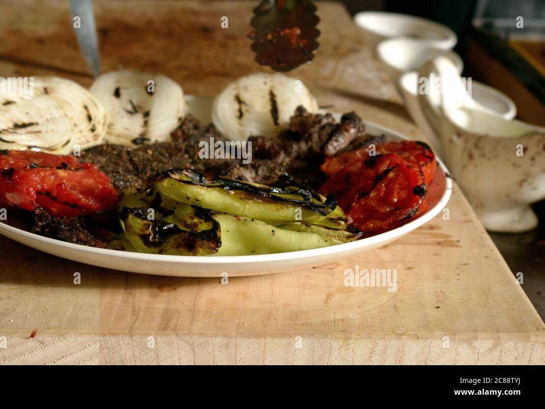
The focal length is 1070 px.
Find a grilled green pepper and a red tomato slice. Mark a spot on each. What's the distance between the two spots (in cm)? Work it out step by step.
Grilled green pepper: at (248, 198), depth ≈ 59.9 cm
Red tomato slice: at (53, 183), depth ≈ 61.5 cm
Offset across the image ≈ 11.1 cm
Depth offset = 61.5 - 59.9 = 1.6 cm
Straight-line distance = sqrt(offset across the image^2 + depth offset^2) = sqrt(11.1^2 + 1.6^2) = 11.2 cm
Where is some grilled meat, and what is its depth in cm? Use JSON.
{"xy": [265, 153], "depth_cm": 71.6}
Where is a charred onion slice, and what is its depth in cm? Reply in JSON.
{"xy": [3, 117], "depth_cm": 68.1}
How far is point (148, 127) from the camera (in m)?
0.755
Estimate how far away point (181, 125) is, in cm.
76.3
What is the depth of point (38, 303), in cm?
60.6
